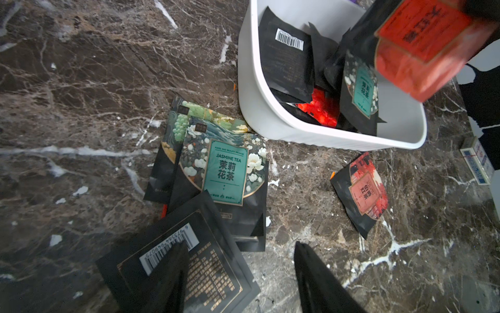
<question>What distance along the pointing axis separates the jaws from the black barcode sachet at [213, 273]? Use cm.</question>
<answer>1.6 centimetres</answer>
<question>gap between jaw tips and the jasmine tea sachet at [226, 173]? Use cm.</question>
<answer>6.8 centimetres</answer>
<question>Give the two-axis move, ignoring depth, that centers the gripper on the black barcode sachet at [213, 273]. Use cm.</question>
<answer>left 2.4 centimetres, then down 4.6 centimetres</answer>
